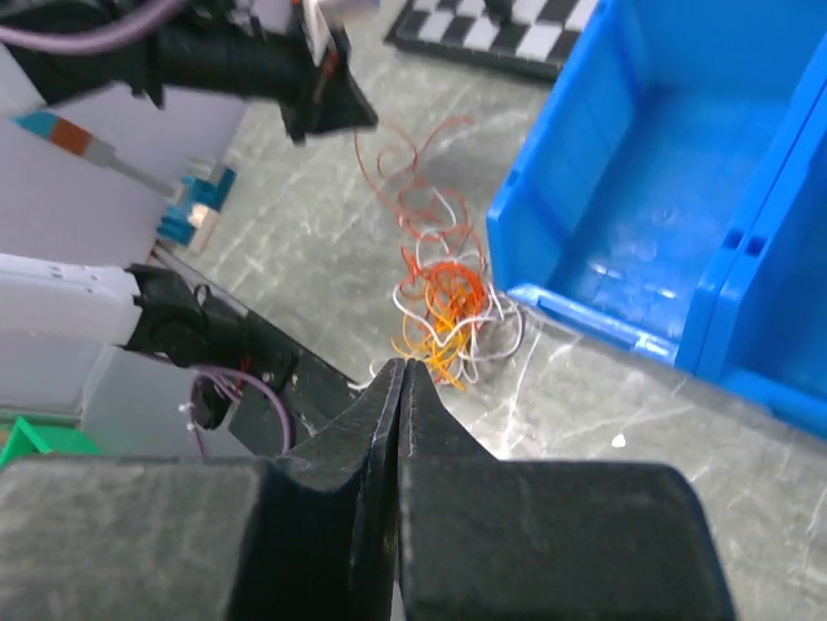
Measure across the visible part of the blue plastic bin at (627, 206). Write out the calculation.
Physical span ~ 15.2 cm
Edges: (550, 96), (768, 195)
Apparent span = sqrt((768 - 550)**2 + (195 - 96)**2) = 239 px
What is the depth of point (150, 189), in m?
0.754
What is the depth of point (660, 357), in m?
0.319
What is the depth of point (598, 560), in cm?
3.0
